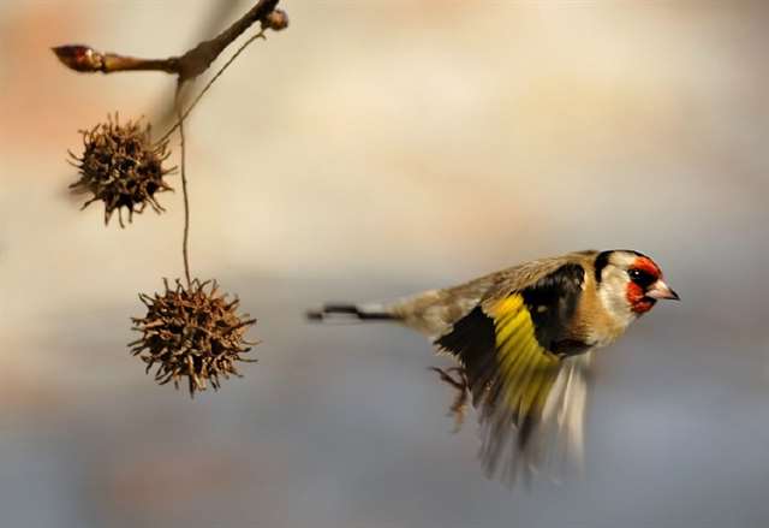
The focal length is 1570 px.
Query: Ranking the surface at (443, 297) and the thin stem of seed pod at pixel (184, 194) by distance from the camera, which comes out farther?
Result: surface at (443, 297)
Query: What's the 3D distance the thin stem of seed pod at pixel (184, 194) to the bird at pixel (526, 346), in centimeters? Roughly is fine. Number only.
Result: 15
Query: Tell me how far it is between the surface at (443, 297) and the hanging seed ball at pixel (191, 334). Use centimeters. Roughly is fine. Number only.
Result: 14
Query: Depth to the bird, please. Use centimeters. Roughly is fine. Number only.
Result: 53
